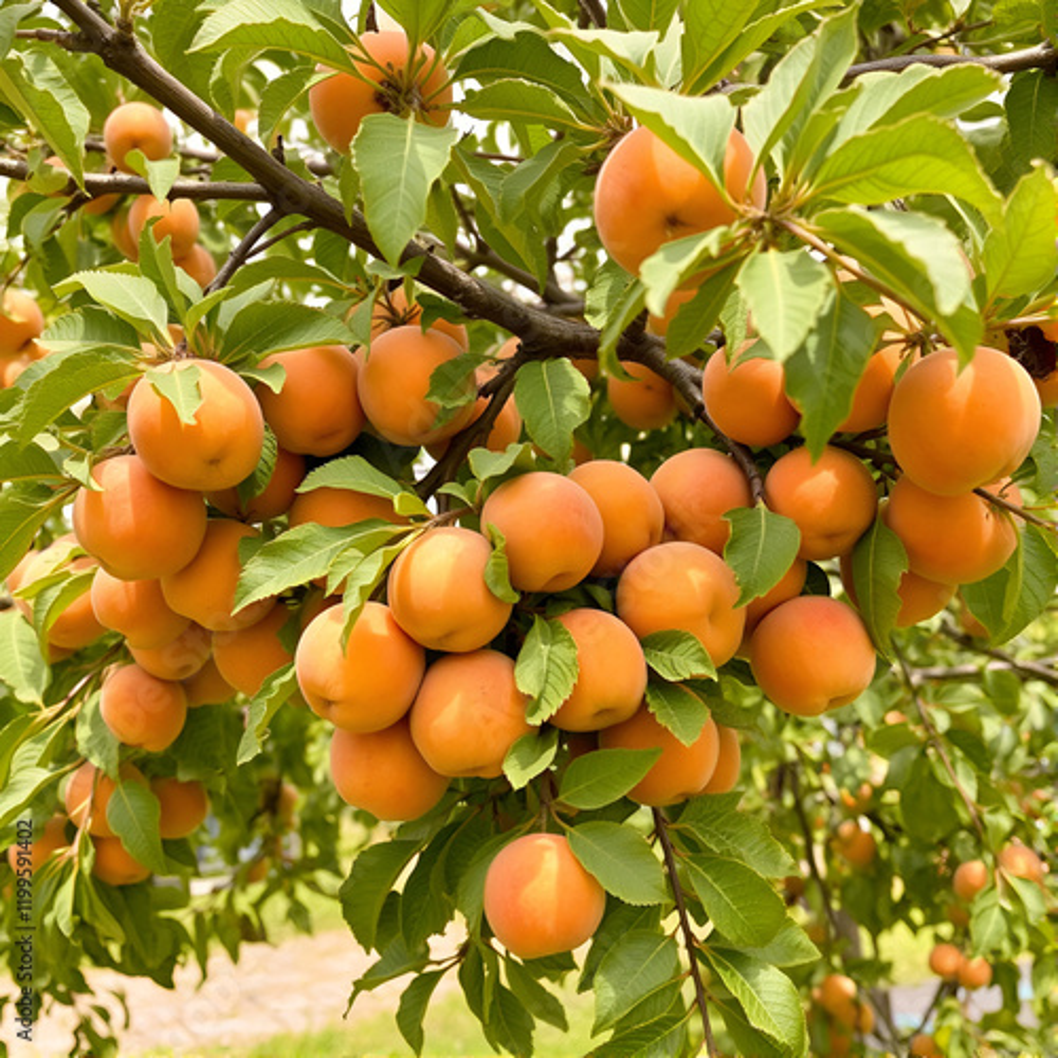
<question>I'm curious how long the apricot seen at (665, 195) is.</question>
<answer>5 centimetres</answer>
<question>What would you say the width of the blushed red apricot seen at (206, 434) is?</question>
<answer>5 centimetres</answer>
